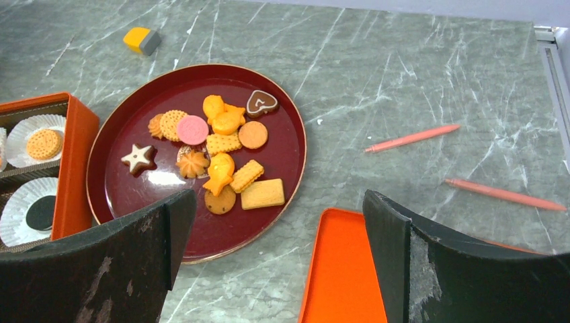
The pink round is positioned to the gripper's left.
In this image, the depth of the dark red plate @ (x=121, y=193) is roughly 40.1 cm.
Centering the tool tip on the orange tray @ (x=343, y=296) calls for a sideways translation of 6.6 cm to the right.
Laterally, the dark red plate lies away from the gripper tips by 22.8 cm to the left.
Measured along the approach axis, the fingertips are short of the orange tray @ (x=343, y=296) by 1.4 cm.
